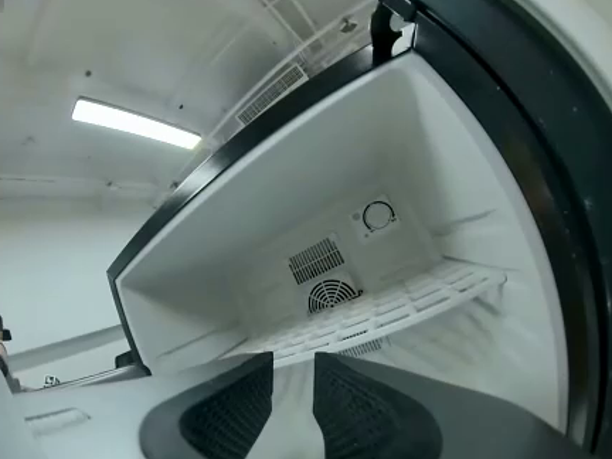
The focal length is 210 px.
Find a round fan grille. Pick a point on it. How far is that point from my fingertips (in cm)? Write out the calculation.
Where the fingertips would meet: pixel (282, 352), depth ≈ 10.7 cm
Round fan grille: pixel (330, 292), depth ≈ 32.5 cm
Forward = object depth - fingertip depth = 32.5 - 10.7 = 21.8 cm
Right of the fingertips ≈ 6.1 cm
Down from the fingertips ≈ 1.0 cm
Distance = sqrt(forward^2 + right^2 + down^2) = sqrt(21.8^2 + 6.1^2 + 1.0^2) = 22.7 cm
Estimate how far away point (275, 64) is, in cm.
210.9
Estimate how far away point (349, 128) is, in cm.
15.1
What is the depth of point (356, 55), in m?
0.111
